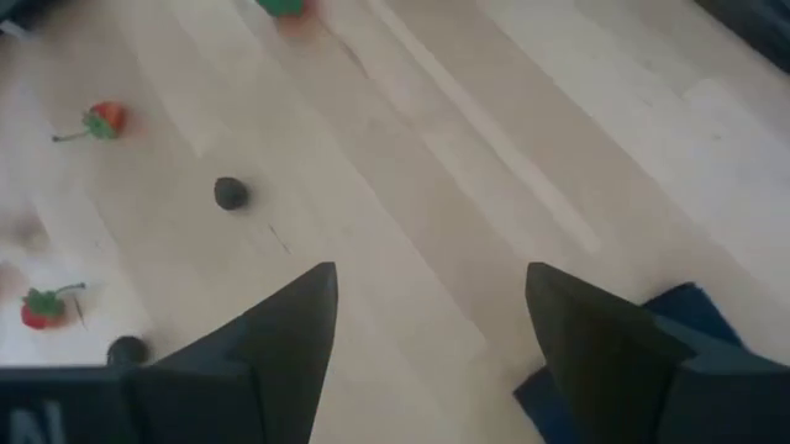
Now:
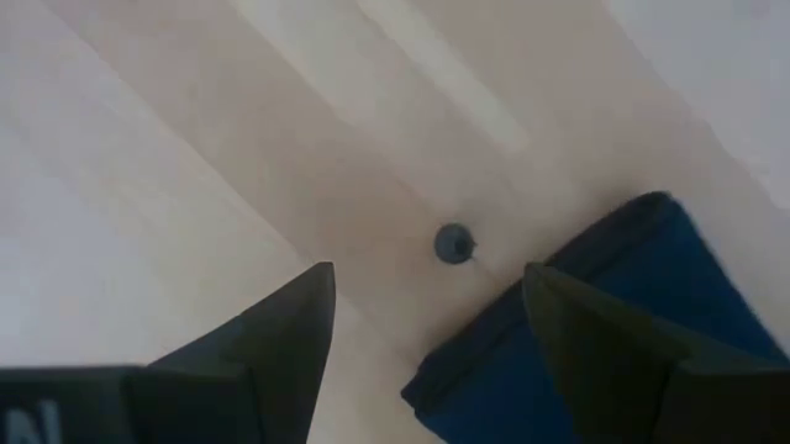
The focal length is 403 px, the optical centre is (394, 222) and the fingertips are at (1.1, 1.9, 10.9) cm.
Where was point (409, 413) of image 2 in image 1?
[515, 407]
